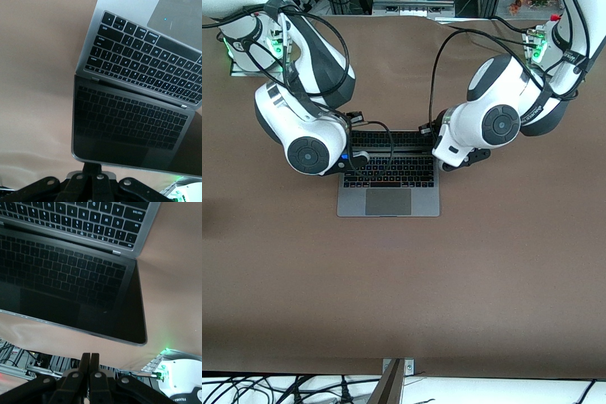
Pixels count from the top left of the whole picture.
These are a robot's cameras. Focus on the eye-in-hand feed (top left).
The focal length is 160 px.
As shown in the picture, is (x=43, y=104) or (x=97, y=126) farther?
(x=43, y=104)

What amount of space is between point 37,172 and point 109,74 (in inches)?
15.94

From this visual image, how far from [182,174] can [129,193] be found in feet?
0.321

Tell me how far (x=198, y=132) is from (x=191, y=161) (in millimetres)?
105

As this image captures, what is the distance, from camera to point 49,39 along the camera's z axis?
0.266 metres

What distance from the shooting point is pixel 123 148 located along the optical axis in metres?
0.170

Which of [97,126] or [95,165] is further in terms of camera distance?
[97,126]

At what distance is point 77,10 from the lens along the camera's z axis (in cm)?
24.4

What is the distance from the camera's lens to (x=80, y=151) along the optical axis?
0.147 m

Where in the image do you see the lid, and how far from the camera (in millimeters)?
(127, 126), 213 millimeters

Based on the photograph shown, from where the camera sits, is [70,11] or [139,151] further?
[70,11]

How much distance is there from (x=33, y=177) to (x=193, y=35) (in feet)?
1.900

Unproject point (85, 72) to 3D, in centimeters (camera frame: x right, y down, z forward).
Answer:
(-2.9, -5.3, 30.3)

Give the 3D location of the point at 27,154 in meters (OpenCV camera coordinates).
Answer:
(-0.204, 0.149, 0.451)

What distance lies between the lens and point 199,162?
196 mm

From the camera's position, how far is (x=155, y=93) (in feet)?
1.134

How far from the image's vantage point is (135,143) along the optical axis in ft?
0.609

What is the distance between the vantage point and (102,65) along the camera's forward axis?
0.298 m
